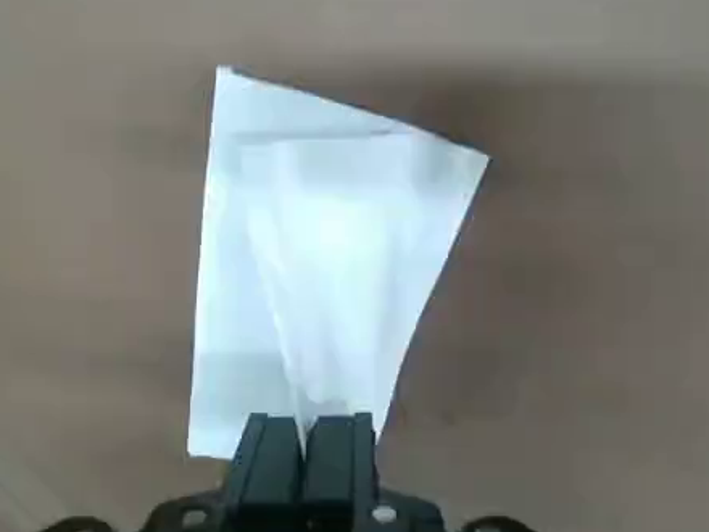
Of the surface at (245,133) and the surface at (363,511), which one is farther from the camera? surface at (245,133)
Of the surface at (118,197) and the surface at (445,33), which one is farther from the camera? surface at (118,197)
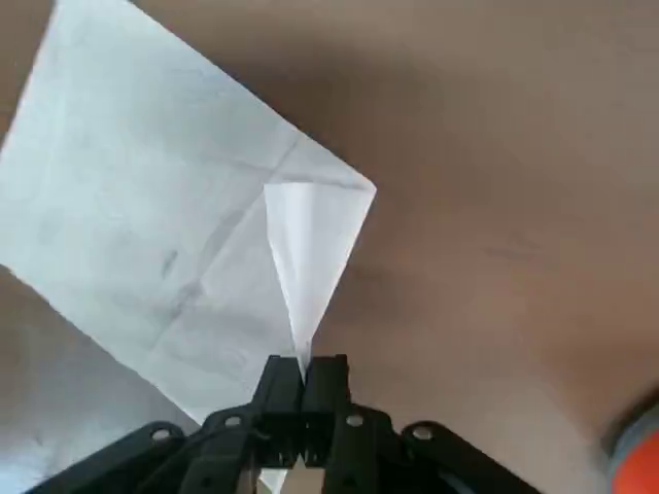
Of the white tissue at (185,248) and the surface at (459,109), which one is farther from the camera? white tissue at (185,248)
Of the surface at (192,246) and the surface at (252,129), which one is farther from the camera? surface at (192,246)
